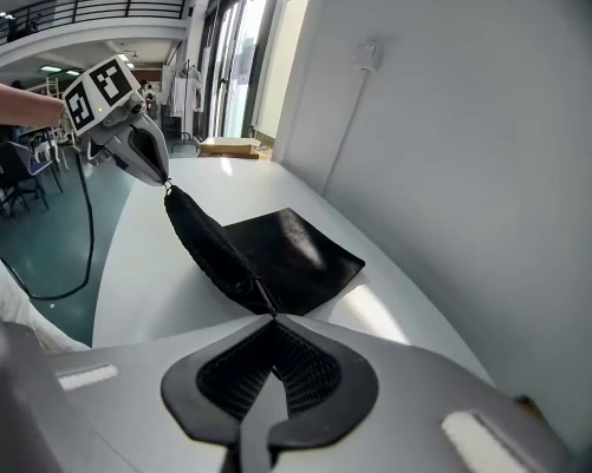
### What distance is the point at (247, 131) from the camera at, in cm?
Roughly 166.5 cm.

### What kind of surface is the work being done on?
The work is being done on a smooth white tabletop.

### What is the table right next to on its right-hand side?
The table is next to a plain, pale wall.

### What's the camera's distance to the point @ (273, 248), in cm?
Roughly 35.8 cm.

### Can you tell how far the point at (258, 65) is from the camera, in cm?
Roughly 122.9 cm.

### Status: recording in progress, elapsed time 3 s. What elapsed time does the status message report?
The status message reports an elapsed time of 3 s.

### Please tell me the depth of the point at (160, 209) as seen from the camera. Give it in cm.
Roughly 34.6 cm.

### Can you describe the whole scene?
Two grippers, one at the bottom of the view and one at the upper left with black-and-white square markers, are at a table holding a dark, flexible item. A plain wall runs along the right side, and a room with chairs and a greenish floor can be seen at the left.

